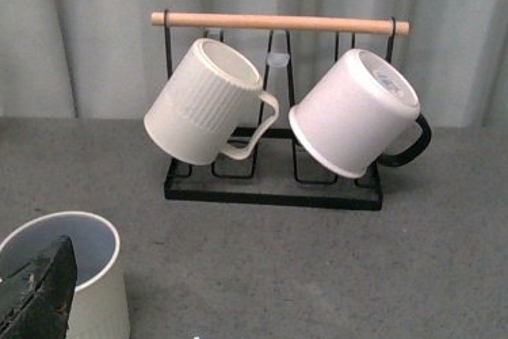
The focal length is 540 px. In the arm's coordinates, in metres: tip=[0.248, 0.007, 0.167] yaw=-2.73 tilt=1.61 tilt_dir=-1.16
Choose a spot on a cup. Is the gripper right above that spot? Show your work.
Cup: pixel (216, 86)
Where the gripper would land: below the image
Error right in the image ≈ -0.034 m
Error up in the image ≈ 0.361 m
Image right, in the arm's axes = (cos(yaw), sin(yaw)) = (cos(-2.73), sin(-2.73)) = (-0.916, -0.400)
Image up, in the arm's axes = (-sin(yaw), cos(yaw)) = (0.400, -0.916)
Move = error right × image right + error up × image up = -0.034 × (-0.916, -0.400) + 0.361 × (0.400, -0.916) = (0.176, -0.317) m
Target = tip + move = (0.248, 0.007) + (0.176, -0.317) = (0.424, -0.310) m
Distance to move = √(0.176² + (-0.317)²) = 0.363 m
Lined up (within 0.02 m)? 0.363 ≥ 0.02, so no
